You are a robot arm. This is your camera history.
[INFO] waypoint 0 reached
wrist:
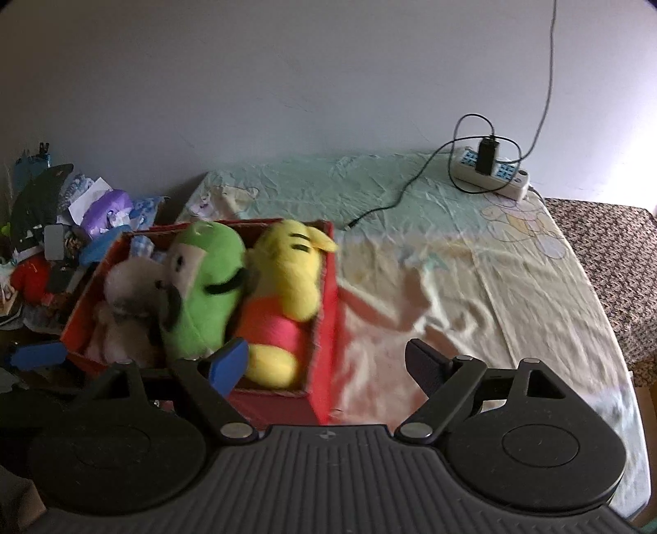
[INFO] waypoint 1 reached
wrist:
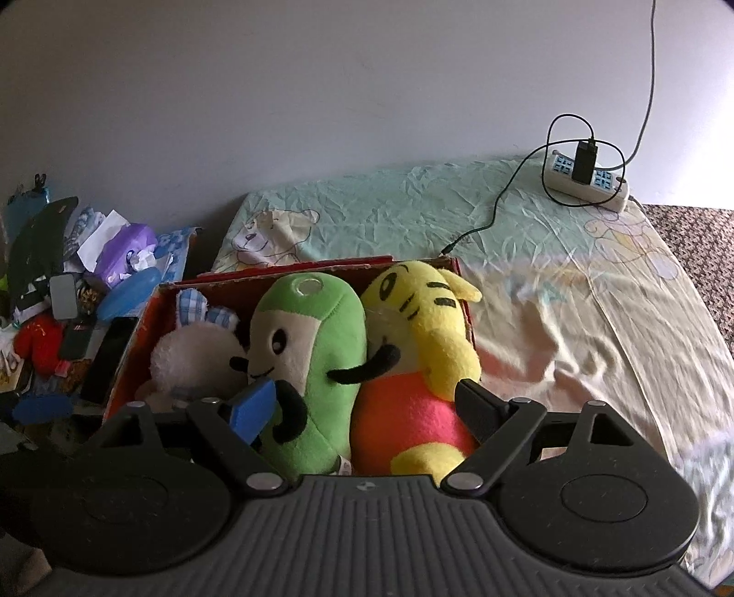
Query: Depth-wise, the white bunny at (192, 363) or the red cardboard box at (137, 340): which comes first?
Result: the white bunny
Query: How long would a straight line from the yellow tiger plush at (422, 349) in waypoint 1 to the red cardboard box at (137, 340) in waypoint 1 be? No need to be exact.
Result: 25 cm
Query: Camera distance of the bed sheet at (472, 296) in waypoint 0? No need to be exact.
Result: 39 cm
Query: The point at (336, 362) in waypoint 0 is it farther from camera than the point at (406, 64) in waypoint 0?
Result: no
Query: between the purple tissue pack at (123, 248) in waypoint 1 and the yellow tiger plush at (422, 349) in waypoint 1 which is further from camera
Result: the purple tissue pack
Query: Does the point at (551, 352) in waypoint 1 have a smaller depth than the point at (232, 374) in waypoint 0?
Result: no
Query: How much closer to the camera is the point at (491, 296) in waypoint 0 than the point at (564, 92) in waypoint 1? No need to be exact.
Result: 11 cm
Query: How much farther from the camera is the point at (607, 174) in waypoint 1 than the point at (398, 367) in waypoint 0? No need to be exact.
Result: 16 cm
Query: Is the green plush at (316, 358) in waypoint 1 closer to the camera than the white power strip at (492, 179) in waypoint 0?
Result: yes
